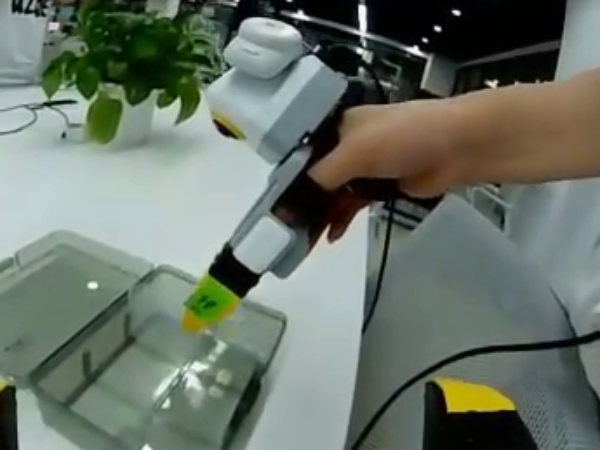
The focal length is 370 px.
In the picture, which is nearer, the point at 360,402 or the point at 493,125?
the point at 493,125

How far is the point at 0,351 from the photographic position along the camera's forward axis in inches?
6.44

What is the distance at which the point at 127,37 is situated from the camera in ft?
1.806

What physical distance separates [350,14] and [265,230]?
19.577ft

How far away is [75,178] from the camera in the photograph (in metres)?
0.471

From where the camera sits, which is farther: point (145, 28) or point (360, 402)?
point (145, 28)

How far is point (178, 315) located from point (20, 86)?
1206 millimetres

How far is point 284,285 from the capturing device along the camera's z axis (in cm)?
40.9

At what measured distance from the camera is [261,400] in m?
0.254

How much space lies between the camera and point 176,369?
25.0 cm

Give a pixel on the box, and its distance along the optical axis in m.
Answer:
(159, 405), 0.215 m

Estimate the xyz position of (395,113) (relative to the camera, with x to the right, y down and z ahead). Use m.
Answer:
(0.059, -0.064, 0.206)

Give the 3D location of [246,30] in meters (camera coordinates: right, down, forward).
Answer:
(-0.026, -0.110, 0.186)

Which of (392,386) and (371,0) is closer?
(392,386)

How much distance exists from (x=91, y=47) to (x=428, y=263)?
2.148 feet

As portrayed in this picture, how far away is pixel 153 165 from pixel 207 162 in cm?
13.0

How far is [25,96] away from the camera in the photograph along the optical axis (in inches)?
33.55

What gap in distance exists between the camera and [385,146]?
0.650 ft
